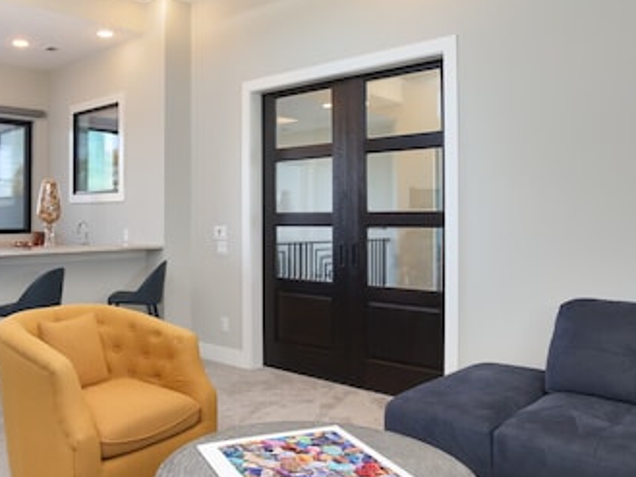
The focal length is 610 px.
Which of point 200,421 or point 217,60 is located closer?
point 200,421

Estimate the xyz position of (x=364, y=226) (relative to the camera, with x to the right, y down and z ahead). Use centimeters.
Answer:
(32, -9, 451)

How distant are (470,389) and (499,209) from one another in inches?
47.6

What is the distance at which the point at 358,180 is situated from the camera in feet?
14.8

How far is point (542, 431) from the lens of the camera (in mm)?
2580

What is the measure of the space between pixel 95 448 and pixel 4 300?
267 centimetres

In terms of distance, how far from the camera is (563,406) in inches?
111

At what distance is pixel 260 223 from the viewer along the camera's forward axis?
5.10 m

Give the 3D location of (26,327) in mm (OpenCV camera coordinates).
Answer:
(-1349, 410, 2682)

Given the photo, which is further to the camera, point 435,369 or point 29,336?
point 435,369

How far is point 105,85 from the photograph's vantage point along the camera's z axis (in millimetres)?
5778

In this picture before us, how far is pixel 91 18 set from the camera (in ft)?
16.1

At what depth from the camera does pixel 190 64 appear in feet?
17.9

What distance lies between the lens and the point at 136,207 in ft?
17.9

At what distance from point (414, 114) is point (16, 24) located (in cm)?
340

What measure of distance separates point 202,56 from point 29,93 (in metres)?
2.31

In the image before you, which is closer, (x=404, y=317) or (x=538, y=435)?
(x=538, y=435)

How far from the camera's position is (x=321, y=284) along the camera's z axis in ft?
15.8

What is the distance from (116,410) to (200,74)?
365 cm

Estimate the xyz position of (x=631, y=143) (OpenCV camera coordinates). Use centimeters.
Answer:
(161, -50, 334)

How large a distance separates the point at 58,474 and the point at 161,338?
81 cm

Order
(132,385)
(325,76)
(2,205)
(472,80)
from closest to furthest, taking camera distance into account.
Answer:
1. (132,385)
2. (472,80)
3. (325,76)
4. (2,205)

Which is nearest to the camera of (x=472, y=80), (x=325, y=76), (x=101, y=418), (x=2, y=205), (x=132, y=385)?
(x=101, y=418)
